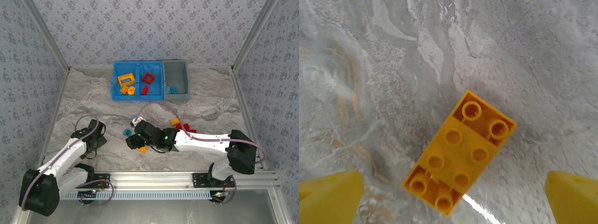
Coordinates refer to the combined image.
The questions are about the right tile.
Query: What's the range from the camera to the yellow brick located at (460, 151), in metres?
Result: 0.094 m.
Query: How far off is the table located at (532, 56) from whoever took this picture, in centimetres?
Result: 10.8 cm.
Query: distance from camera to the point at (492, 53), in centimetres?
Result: 10.9 cm.
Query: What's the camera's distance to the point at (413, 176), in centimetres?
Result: 10.0 cm.
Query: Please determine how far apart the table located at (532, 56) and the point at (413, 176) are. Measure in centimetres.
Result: 9.7 cm.
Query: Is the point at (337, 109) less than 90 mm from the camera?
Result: No.
